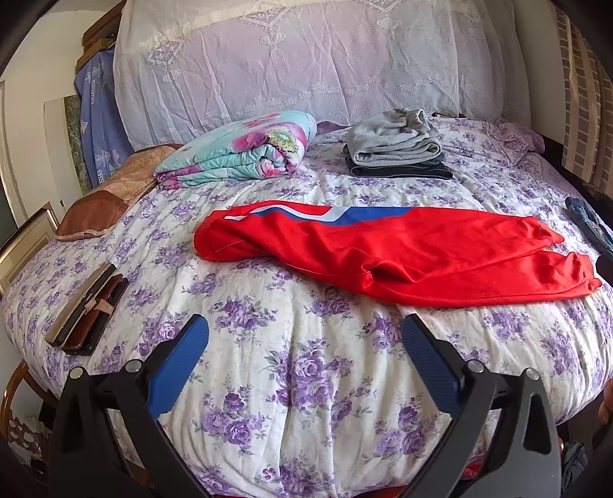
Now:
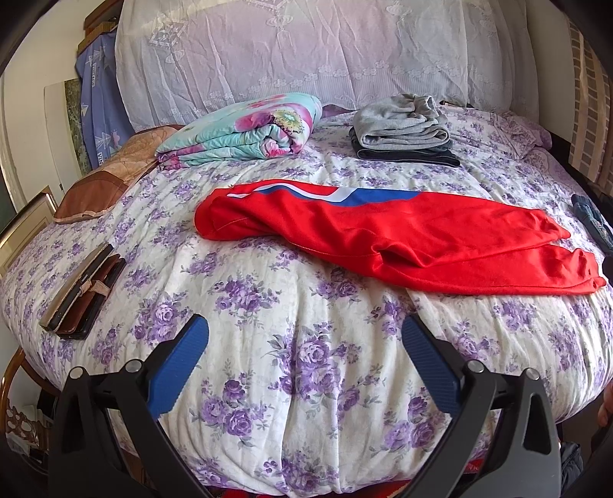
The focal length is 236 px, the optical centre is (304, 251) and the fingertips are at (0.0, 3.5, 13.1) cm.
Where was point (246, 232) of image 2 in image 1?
[243, 254]
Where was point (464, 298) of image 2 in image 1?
[454, 310]
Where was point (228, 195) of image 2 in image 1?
[226, 217]
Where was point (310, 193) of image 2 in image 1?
[304, 214]
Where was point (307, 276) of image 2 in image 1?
[301, 295]
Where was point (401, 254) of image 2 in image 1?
[391, 271]
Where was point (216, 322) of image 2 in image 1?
[216, 340]
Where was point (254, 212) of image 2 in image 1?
[250, 235]
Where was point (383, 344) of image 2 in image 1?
[374, 358]
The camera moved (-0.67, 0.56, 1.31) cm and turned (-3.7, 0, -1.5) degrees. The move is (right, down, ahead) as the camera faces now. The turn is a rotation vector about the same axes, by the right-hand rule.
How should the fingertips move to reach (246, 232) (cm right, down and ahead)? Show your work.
Same point in image 1: (243, 254)
Lens distortion: small
Corrected for the turn = (243, 254) rotated by (3.7, 0, 1.5) degrees = (243, 237)
Shift in y = 237 - 232 = 5 px, too small to triangulate
Depth ≈ 27.3 cm
Right of the camera ≈ -6.9 cm
Down from the camera ≈ -2.2 cm
Offset = (right, down, depth) - fingertips = (-6.9, -2.2, 27.3) - (0.0, 3.5, 13.1) = (-6.9, -5.7, 14.2) cm
Between the fingers? no
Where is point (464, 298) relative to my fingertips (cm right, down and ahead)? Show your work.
Same point in image 1: (454, 310)
Lens distortion: too large to triangulate
Depth ≈ 19.5 cm
Right of the camera ≈ 16.2 cm
Down from the camera ≈ 4.7 cm
Offset = (right, down, depth) - fingertips = (16.2, 4.7, 19.5) - (0.0, 3.5, 13.1) = (16.2, 1.2, 6.4) cm
Between the fingers? no
